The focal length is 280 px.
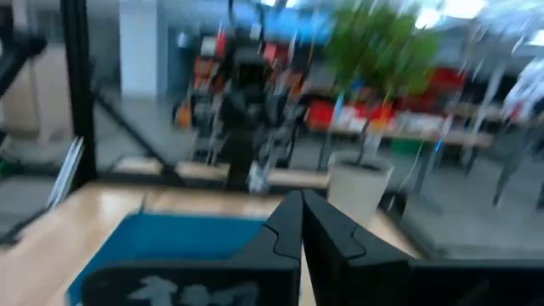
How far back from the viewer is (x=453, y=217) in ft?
8.71

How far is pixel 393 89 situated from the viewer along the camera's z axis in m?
0.55

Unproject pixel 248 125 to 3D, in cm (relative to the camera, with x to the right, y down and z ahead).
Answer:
(-3.5, -4.1, 39.5)

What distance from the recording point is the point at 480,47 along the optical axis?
3748 millimetres

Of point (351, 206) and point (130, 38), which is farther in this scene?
point (130, 38)

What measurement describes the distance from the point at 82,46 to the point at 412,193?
3.25 m

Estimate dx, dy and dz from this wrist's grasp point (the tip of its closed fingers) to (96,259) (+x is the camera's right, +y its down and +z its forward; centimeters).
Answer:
(-22.8, 11.1, 22.5)

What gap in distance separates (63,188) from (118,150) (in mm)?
2910

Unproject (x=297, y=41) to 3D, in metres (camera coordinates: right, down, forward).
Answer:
(0.300, -1.424, 3.458)

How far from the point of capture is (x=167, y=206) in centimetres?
59.3

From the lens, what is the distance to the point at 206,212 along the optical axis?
23.38 inches

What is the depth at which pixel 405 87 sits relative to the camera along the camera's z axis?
53.3 centimetres

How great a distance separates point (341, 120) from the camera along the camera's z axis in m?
2.46

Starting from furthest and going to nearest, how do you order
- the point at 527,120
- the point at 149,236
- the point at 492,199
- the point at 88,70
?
1. the point at 492,199
2. the point at 527,120
3. the point at 88,70
4. the point at 149,236

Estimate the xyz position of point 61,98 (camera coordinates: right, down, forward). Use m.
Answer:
(-2.667, -0.704, 3.423)

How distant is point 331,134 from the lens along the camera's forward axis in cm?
274.7

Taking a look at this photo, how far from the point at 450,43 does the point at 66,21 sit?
4.53m

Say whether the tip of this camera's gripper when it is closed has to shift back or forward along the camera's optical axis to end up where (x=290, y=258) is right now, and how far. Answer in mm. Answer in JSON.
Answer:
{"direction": "back", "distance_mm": 52}

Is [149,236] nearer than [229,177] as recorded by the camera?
Yes

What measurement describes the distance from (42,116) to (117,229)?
3826mm

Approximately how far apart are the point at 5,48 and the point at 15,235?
0.49 meters

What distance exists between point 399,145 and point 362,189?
4.00 m

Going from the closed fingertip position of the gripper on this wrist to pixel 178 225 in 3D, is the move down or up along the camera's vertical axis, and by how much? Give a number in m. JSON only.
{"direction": "down", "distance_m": 0.099}

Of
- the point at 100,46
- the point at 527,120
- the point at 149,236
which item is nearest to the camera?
the point at 149,236

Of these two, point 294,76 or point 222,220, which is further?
point 294,76

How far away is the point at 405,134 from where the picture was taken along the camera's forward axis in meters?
2.47

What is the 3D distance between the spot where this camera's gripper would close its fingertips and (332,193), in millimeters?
500
